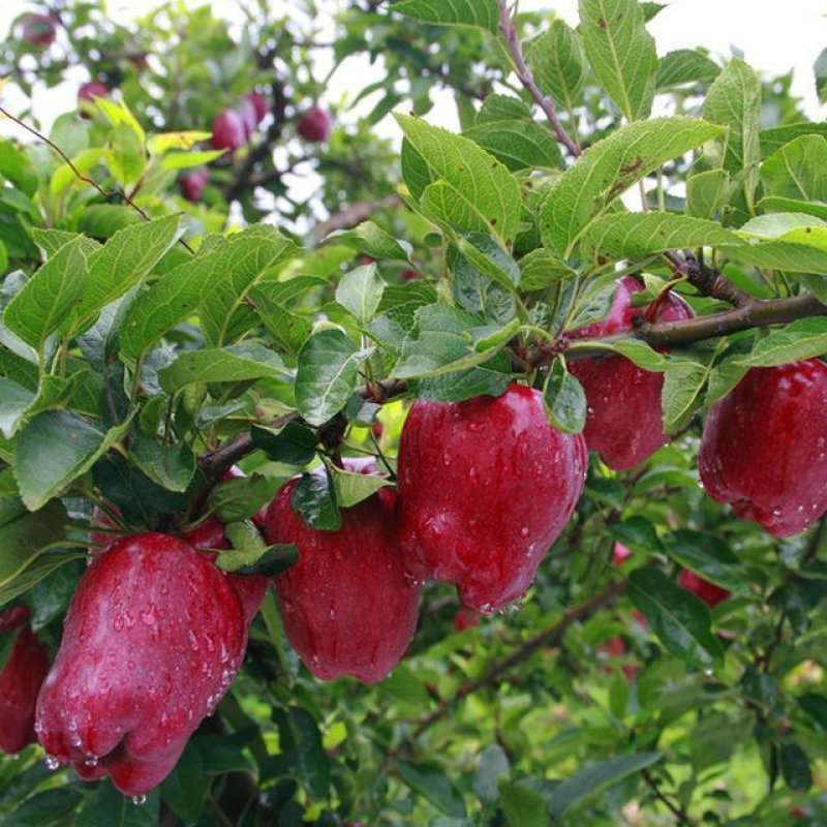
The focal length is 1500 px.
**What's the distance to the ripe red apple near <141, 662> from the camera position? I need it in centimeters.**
53.6 centimeters.

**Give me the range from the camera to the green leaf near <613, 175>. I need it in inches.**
21.0 inches.

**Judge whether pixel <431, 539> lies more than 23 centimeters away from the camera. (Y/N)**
Y.

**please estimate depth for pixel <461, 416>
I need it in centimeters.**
56.0 centimeters.

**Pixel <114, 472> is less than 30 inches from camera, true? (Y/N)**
Y.

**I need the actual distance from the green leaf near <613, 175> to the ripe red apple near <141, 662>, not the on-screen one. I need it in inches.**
9.5 inches.

